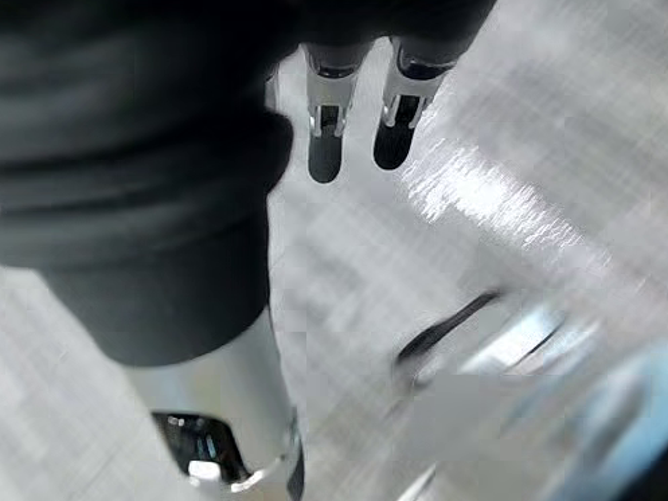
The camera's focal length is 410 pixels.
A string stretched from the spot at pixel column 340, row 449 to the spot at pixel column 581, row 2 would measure 62.3 centimetres.
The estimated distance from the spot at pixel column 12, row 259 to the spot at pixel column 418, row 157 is 51.4 centimetres.
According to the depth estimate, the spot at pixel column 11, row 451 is 62.1 centimetres from the camera.
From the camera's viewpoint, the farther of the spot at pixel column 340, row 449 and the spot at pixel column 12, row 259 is the spot at pixel column 340, row 449.
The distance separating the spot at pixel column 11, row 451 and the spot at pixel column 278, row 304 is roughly 52.6 centimetres.
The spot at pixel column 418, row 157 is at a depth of 53.0 centimetres.
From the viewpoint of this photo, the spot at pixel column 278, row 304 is 53.8 centimetres away.
